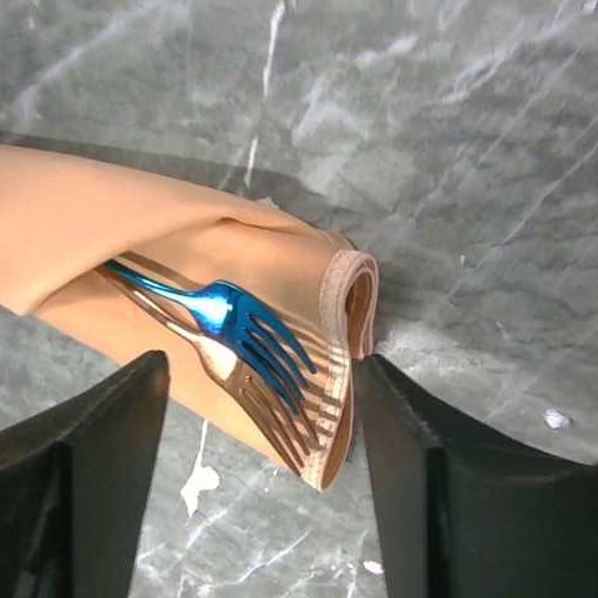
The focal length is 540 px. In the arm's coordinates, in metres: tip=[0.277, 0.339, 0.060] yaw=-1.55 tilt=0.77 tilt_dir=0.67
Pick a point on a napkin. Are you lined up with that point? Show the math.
Napkin: at (16, 214)
Going straight down, the gripper lands at: (307, 336)
Error right in the image ≈ -0.120 m
Error up in the image ≈ 0.033 m
Image right, in the arm's axes = (cos(yaw), sin(yaw)) = (cos(-1.55), sin(-1.55)) = (0.021, -1.000)
Image up, in the arm's axes = (-sin(yaw), cos(yaw)) = (1.000, 0.021)
Move = error right × image right + error up × image up = -0.120 × (0.021, -1.000) + 0.033 × (1.000, 0.021) = (0.030, 0.121) m
Target = tip + move = (0.277, 0.339) + (0.030, 0.121) = (0.307, 0.460) m
Length of the move = √(0.030² + 0.121²) = 0.125 m
Lined up (within 0.02 m)? 0.125 ≥ 0.02, so no
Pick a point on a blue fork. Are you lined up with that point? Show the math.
Blue fork: at (237, 320)
Going straight down, the gripper lands at: (307, 336)
Error right in the image ≈ -0.025 m
Error up in the image ≈ 0.002 m
Image right, in the arm's axes = (cos(yaw), sin(yaw)) = (cos(-1.55), sin(-1.55)) = (0.021, -1.000)
Image up, in the arm's axes = (-sin(yaw), cos(yaw)) = (1.000, 0.021)
Move = error right × image right + error up × image up = -0.025 × (0.021, -1.000) + 0.002 × (1.000, 0.021) = (0.001, 0.025) m
Target = tip + move = (0.277, 0.339) + (0.001, 0.025) = (0.278, 0.364) m
Length of the move = √(0.001² + 0.025²) = 0.025 m
Lined up (within 0.02 m)? 0.025 ≥ 0.02, so no
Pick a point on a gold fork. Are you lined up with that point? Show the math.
Gold fork: at (233, 374)
Going straight down, the gripper lands at: (307, 336)
Error right in the image ≈ -0.029 m
Error up in the image ≈ -0.019 m
Image right, in the arm's axes = (cos(yaw), sin(yaw)) = (cos(-1.55), sin(-1.55)) = (0.021, -1.000)
Image up, in the arm's axes = (-sin(yaw), cos(yaw)) = (1.000, 0.021)
Move = error right × image right + error up × image up = -0.029 × (0.021, -1.000) + (-0.019) × (1.000, 0.021) = (-0.020, 0.029) m
Target = tip + move = (0.277, 0.339) + (-0.020, 0.029) = (0.257, 0.368) m
Length of the move = √((-0.020)² + 0.029²) = 0.035 m
Lined up (within 0.02 m)? 0.035 ≥ 0.02, so no
